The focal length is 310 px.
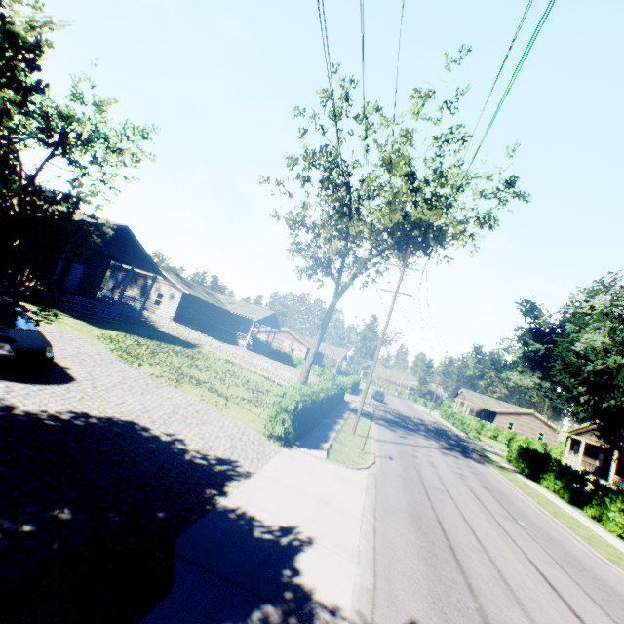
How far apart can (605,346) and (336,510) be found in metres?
16.6

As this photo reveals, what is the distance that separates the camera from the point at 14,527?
447 cm

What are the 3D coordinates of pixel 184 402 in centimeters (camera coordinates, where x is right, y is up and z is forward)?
(-509, -361, 1249)

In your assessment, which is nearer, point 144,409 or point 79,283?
point 144,409

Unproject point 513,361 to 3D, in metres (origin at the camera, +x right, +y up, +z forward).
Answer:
(13.85, -3.39, 21.47)

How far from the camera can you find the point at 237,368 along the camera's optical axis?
86.4ft

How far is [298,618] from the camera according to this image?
469 centimetres

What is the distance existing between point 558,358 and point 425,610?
19666 millimetres

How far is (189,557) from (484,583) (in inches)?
273

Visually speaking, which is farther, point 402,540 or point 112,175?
point 112,175

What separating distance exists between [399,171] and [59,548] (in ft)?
72.2

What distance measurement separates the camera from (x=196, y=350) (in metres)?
25.4

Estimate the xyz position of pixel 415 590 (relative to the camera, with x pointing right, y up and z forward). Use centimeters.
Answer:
(210, -564, 632)

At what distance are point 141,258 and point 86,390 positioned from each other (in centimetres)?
1710

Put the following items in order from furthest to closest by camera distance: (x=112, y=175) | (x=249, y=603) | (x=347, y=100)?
(x=112, y=175), (x=347, y=100), (x=249, y=603)

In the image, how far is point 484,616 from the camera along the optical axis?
6230mm

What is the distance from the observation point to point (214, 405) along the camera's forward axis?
13.8 meters

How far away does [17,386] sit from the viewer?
8.24 meters

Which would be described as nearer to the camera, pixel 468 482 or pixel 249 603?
pixel 249 603

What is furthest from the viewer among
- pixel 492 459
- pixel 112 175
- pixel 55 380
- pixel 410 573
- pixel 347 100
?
pixel 112 175

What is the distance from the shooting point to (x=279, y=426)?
12211 millimetres

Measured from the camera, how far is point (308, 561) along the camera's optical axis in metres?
6.02

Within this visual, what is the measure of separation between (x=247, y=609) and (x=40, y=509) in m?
3.60
